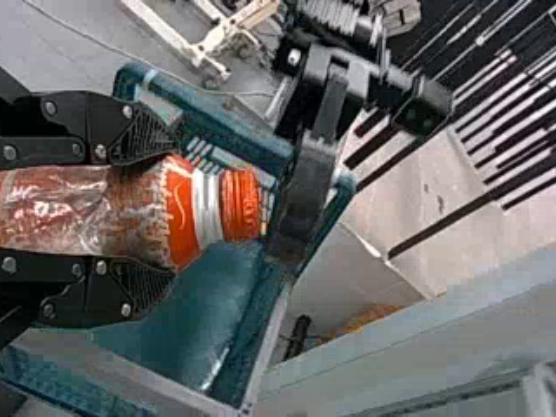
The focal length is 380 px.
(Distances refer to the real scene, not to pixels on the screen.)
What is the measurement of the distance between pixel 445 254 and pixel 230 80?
1587 mm

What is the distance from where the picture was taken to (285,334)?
5.370 ft

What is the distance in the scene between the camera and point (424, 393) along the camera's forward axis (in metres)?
0.384

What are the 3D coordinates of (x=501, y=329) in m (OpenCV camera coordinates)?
(0.184, 0.100, 0.303)

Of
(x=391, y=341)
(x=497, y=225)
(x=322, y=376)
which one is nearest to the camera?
(x=391, y=341)

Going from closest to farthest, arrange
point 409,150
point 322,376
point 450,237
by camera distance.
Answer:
point 322,376, point 409,150, point 450,237

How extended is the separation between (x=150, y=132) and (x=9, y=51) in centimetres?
180.3

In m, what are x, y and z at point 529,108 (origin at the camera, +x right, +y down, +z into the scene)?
(2.407, -0.960, 3.495)

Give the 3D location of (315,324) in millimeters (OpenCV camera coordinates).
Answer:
(163, 500, 1630)

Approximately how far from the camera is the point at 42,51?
1.627m

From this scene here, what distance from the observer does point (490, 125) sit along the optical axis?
3760mm

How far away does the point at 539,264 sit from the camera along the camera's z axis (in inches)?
11.01

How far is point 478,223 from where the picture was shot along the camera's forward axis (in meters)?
2.182

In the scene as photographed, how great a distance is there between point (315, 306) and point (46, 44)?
1.615 meters

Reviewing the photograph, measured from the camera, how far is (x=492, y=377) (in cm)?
33.8

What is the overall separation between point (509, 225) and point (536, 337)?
2710 millimetres

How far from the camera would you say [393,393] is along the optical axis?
1.312 ft

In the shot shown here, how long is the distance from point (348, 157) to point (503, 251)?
4.284 ft

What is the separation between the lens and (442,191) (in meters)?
2.149

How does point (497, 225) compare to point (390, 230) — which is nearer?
point (390, 230)

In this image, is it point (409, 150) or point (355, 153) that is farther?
point (355, 153)

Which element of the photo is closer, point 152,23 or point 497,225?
point 152,23

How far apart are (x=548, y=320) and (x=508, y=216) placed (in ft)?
9.195
